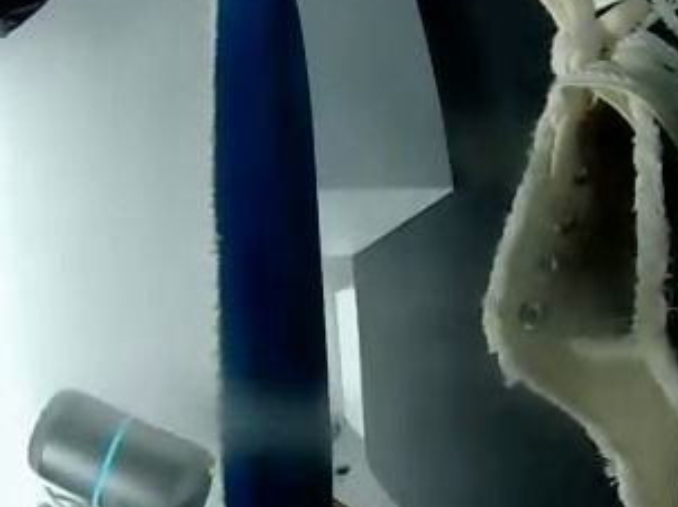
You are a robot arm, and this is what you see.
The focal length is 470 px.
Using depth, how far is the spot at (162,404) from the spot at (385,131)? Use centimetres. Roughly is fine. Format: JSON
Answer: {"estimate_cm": 137}
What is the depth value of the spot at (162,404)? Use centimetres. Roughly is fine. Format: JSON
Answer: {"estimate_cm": 146}
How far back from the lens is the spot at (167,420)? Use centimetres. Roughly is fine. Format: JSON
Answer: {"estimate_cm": 145}
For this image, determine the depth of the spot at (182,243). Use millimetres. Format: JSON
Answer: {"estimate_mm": 1530}
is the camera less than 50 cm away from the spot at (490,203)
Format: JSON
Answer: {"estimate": true}
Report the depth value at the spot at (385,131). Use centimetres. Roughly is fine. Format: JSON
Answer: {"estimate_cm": 40}
